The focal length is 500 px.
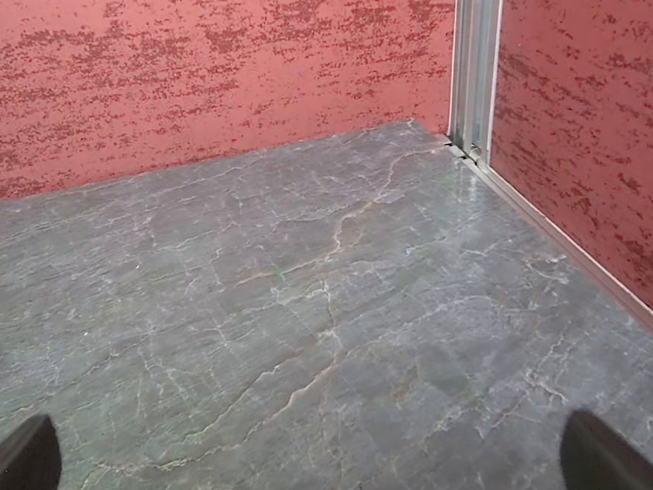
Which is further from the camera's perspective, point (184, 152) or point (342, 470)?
point (184, 152)

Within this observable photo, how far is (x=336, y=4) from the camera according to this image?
44.7cm

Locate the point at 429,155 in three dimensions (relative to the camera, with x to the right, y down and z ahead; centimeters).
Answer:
(9.7, -8.1, 47.4)

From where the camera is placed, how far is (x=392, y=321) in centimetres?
32.2

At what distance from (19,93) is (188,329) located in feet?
0.866

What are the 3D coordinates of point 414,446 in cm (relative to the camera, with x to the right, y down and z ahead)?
(4.1, 8.7, 26.2)

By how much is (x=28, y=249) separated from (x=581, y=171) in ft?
1.485

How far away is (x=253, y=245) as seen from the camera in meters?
0.387

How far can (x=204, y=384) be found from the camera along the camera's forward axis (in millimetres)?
295

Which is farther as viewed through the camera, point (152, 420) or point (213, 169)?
point (213, 169)

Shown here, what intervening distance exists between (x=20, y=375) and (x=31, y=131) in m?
0.228

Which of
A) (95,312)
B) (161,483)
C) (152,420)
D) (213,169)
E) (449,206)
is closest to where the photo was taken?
(161,483)

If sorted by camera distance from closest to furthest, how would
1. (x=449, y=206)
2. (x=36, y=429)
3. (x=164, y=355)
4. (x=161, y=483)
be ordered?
(x=36, y=429) < (x=161, y=483) < (x=164, y=355) < (x=449, y=206)

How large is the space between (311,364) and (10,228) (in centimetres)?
29.9

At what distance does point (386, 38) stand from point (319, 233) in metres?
0.210

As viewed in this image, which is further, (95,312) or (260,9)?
(260,9)

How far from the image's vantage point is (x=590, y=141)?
1.306 feet

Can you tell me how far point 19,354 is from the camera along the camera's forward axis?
0.318 meters

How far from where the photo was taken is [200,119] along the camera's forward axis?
471mm

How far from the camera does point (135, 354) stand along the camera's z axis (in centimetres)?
31.3

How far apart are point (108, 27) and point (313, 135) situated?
216 millimetres

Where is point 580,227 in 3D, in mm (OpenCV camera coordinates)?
(214, -17, 438)

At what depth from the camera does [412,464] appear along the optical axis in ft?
0.837
